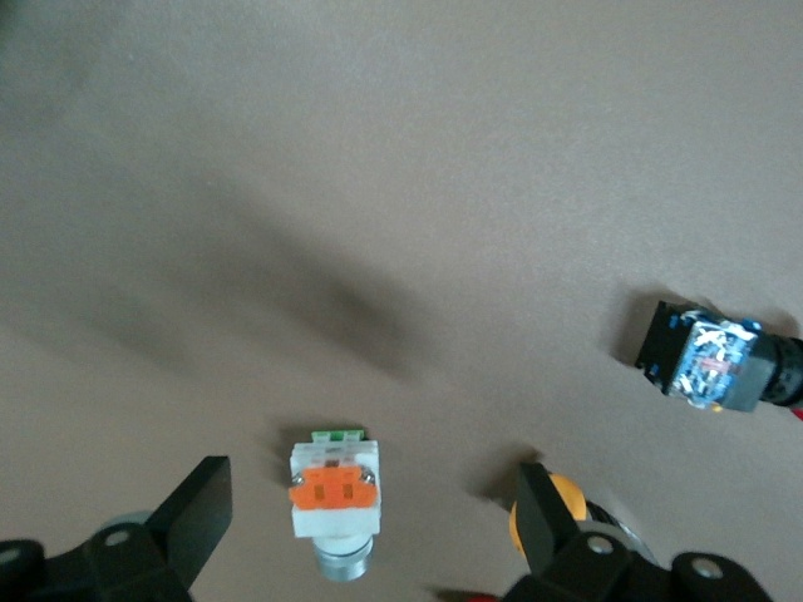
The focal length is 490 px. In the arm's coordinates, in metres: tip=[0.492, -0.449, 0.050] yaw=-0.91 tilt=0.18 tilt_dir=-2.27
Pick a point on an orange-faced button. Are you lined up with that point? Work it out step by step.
Orange-faced button: pixel (334, 492)
Going straight down, the gripper lands at: (377, 411)
Gap right in the picture ≈ -0.018 m
Gap up in the picture ≈ -0.021 m
Picture right, in the arm's axes = (cos(yaw), sin(yaw)) = (cos(-0.91), sin(-0.91)) = (0.614, -0.790)
Picture up, in the arm's axes = (-sin(yaw), cos(yaw)) = (0.790, 0.614)
Move = gap right * picture right + gap up * picture up = -0.018 * (0.614, -0.790) + (-0.021) * (0.790, 0.614) = (-0.028, 0.001) m
Goal = tip + move = (0.492, -0.449) + (-0.028, 0.001) = (0.464, -0.448) m
Length of the move = sqrt((-0.028)^2 + 0.001^2) = 0.028 m
Lined up (within 0.02 m)? 0.028 >= 0.02, so no
